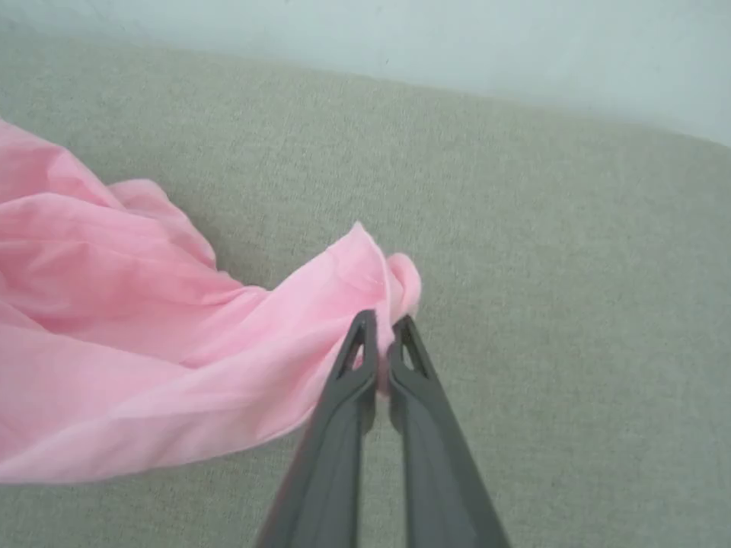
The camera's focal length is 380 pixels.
- In this picture, how far from the camera is the spot at (611,383)? I need it in centimeters. A rough figure will do.
- The estimated depth of the spot at (611,383) from the camera is 24 centimetres.
- How far do you reckon the spot at (605,459) is from the spot at (611,383)? I need it in centimeters. A rough figure will do.
- Measured in 3D, the distance from the spot at (605,459) to the spot at (611,383) is 5 centimetres.
- distance from camera to the spot at (605,459)? I need it in centimeters. A rough figure will do.
- Looking through the camera, the spot at (605,459) is about 22 centimetres away.
- Is the spot at (501,459) or the spot at (29,449) the nearer one?
- Between the spot at (501,459) and the spot at (29,449), the one that comes first in depth is the spot at (29,449).
- Straight-line distance, the spot at (298,182) to the spot at (501,459)? I need it in centimeters. A rough figure will do.
- Measured point to point, the spot at (298,182) and the spot at (501,459) are 23 centimetres apart.
- Tell me the distance between the spot at (29,449) and the spot at (381,237). I need it in centimeters. A rough figure will do.
- Measured in 3D, the distance from the spot at (29,449) to the spot at (381,237) is 21 centimetres.
- What's the range from the camera to the spot at (656,376)? I need it in centimeters. A rough figure will do.
- Relative to the camera, the spot at (656,376) sits at a depth of 24 centimetres.
- Guess how far the spot at (298,182) is from the lens. I need it in centimeters. A rough figure will do.
- The scene depth at the spot at (298,182) is 29 centimetres.
